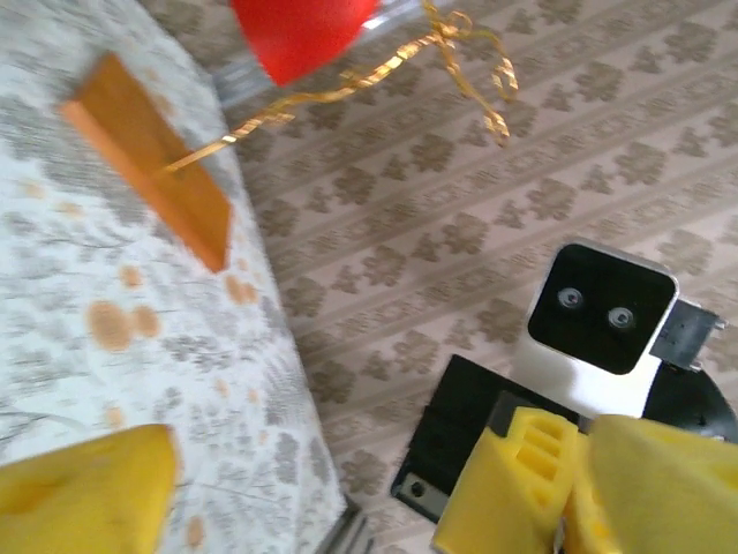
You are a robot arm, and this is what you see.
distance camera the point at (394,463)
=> 66.5 centimeters
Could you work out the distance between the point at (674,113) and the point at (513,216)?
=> 27.4 centimeters
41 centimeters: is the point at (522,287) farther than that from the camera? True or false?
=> true
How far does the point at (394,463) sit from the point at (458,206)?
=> 40.0 centimeters
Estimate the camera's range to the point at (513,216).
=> 67.9 centimeters
